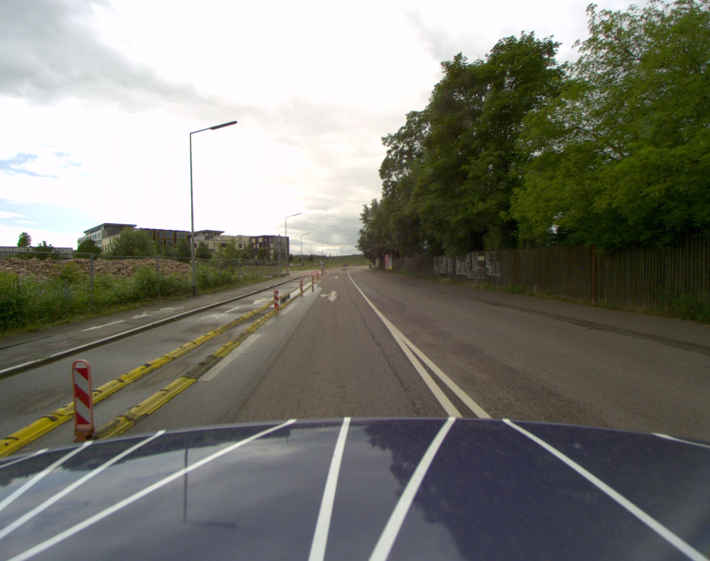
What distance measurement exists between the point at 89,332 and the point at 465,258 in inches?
712

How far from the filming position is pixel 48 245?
5048cm

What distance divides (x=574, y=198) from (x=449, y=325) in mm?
4629

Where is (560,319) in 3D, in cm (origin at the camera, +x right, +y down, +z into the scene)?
(581, 107, 900)

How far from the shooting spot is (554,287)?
40.6 ft

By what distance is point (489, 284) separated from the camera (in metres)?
16.8

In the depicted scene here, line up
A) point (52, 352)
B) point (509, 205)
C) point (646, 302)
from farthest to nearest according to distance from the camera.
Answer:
point (509, 205) → point (646, 302) → point (52, 352)

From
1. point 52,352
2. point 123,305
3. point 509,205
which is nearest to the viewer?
point 52,352

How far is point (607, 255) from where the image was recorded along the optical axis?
9843 millimetres

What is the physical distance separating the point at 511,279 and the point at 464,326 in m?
7.77

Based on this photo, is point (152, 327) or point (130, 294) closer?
point (152, 327)

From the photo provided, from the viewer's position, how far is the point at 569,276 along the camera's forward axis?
1163cm

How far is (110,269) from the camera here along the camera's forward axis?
2293cm

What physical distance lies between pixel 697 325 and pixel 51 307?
648 inches

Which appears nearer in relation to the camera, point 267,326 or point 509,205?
point 267,326

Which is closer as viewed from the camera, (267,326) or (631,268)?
(267,326)

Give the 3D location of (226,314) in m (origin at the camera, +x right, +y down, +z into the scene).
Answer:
(-4.76, 1.23, 11.40)

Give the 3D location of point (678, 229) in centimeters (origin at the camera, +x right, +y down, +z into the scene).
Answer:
(802, -127, 781)

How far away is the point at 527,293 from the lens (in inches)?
537

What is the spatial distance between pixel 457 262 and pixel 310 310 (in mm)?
12753

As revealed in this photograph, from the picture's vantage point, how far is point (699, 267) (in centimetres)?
771

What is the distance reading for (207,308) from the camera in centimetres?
1231

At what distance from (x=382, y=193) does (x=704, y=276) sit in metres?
23.4
